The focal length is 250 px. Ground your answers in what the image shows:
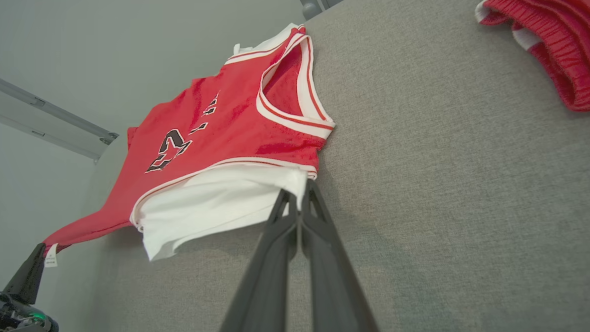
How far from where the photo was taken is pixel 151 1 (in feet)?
1.993

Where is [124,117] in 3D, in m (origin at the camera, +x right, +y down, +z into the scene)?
(-0.684, -0.194, 0.961)

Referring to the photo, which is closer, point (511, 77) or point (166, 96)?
point (511, 77)

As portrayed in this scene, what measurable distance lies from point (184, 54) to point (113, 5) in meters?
0.204

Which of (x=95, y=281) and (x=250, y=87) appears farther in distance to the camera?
(x=95, y=281)

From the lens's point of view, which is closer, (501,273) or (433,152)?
(501,273)

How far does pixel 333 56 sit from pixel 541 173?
0.234 meters

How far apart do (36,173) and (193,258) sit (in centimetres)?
90.5

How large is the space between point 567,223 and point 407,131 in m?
0.119

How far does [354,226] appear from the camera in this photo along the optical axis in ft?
0.692

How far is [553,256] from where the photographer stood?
0.146 m

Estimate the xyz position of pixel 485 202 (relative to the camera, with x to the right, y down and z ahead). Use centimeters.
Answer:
(13.5, 2.6, 17.3)

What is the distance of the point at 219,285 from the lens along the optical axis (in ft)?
0.854

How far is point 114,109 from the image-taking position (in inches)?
36.17

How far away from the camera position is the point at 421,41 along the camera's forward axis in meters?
0.250

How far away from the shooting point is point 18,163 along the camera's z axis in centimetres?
74.8

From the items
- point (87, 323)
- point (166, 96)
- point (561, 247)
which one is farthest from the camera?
point (166, 96)

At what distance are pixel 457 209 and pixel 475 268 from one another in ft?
0.134

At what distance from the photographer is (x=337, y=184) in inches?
9.14

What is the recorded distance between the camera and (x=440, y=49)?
0.235m

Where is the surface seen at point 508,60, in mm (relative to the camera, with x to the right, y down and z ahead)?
(177, -88, 200)

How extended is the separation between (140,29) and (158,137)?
1.532 feet

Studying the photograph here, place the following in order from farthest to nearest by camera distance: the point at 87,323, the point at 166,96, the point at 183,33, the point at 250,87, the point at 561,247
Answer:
the point at 166,96 → the point at 183,33 → the point at 87,323 → the point at 250,87 → the point at 561,247
